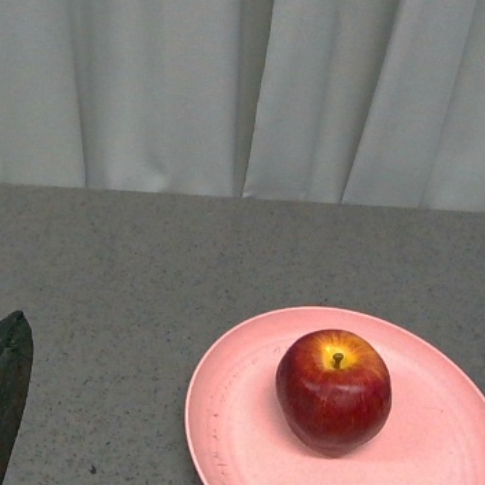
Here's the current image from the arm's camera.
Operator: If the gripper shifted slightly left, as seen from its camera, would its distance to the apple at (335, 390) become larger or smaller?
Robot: larger
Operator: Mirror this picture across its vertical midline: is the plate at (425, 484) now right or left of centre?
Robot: left
